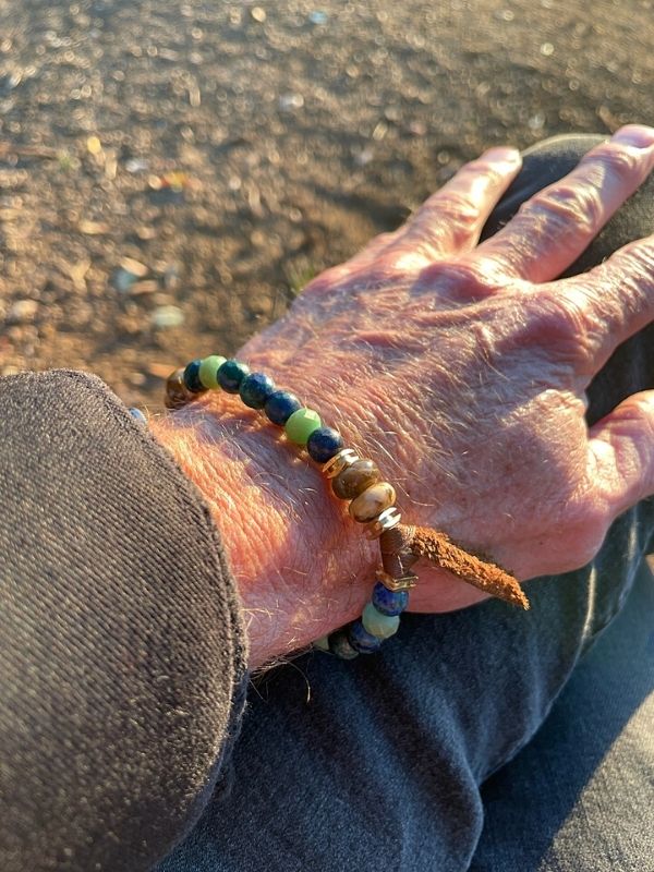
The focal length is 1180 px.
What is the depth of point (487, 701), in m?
0.286
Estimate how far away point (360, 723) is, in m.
0.266
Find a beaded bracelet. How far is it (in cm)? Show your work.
Position in the image: (358, 495)
Edges: (207, 358), (524, 606)
Apparent size = √((524 - 207)² + (606 - 358)²) = 402 px
Real size ≈ 8.7 cm
Depth = focal length × real size / apparent size = 1180 × 8.7 / 402 = 25.5 cm
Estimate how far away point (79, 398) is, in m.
0.238
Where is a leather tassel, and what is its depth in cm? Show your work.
Position in the image: (461, 564)
Edges: (396, 528), (528, 600)
Apparent size = √((528 - 396)² + (600 - 528)²) = 150 px
Real size ≈ 3.2 cm
Depth = focal length × real size / apparent size = 1180 × 3.2 / 150 = 25.2 cm
